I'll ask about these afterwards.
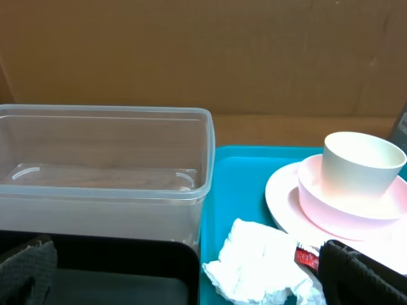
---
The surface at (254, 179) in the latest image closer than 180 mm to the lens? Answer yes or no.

no

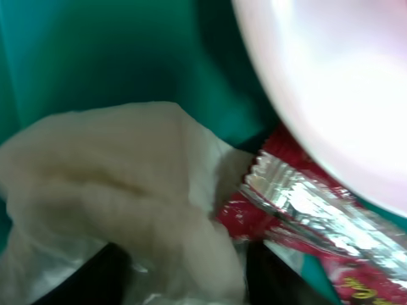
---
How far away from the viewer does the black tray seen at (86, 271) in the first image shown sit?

That's 266 mm.

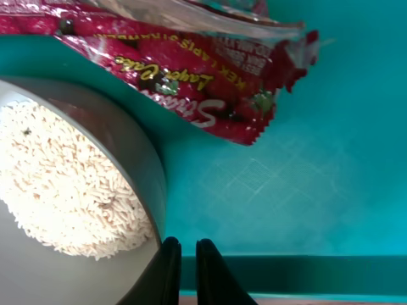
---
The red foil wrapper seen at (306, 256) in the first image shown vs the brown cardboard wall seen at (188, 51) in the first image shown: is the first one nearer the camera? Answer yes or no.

yes

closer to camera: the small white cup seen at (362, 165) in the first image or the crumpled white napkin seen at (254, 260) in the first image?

The crumpled white napkin is nearer the lens.

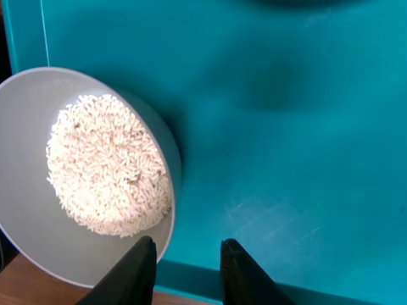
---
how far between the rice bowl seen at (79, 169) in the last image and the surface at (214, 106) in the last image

About 91 mm apart.

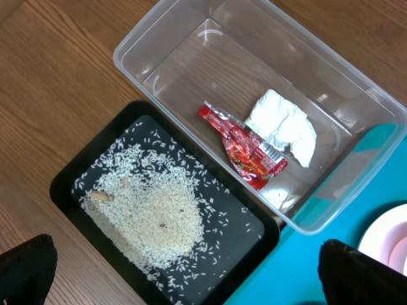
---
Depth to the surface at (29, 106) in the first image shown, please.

378 mm, roughly.

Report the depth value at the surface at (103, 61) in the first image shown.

583 mm or so.

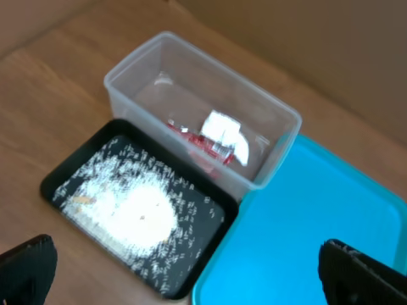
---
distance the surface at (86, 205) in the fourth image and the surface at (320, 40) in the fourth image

approx 164 mm

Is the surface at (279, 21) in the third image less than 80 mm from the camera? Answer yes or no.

no

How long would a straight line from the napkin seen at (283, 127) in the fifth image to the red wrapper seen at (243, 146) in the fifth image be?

~61 mm

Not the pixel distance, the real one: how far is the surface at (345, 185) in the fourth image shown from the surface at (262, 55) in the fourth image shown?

82 mm

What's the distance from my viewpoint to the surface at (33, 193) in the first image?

Close to 228 mm.

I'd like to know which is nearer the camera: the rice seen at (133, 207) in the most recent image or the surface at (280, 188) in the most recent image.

The rice seen at (133, 207) in the most recent image.

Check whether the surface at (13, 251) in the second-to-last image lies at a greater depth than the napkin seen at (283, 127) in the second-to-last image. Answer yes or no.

no

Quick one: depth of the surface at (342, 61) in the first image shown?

Roughly 557 mm from the viewpoint.

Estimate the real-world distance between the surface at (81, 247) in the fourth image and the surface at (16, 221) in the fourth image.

Around 42 mm.

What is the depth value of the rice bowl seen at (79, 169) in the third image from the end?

Roughly 167 mm.

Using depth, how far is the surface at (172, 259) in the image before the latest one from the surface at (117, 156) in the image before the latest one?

Roughly 169 mm.

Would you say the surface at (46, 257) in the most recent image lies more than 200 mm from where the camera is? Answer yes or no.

no

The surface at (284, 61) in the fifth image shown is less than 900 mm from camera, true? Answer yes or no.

yes

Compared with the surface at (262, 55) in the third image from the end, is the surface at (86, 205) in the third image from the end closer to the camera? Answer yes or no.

no

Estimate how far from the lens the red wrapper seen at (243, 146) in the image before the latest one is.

Roughly 369 mm from the viewpoint.

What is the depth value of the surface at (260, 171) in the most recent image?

Looks like 520 mm.

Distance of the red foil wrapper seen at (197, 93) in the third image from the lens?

Maybe 99 mm.

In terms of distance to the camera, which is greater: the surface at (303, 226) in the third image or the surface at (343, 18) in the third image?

The surface at (303, 226) in the third image.

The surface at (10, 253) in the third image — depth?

Somewhere near 143 mm.

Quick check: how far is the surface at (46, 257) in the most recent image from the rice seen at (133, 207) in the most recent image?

Straight line: 377 mm.

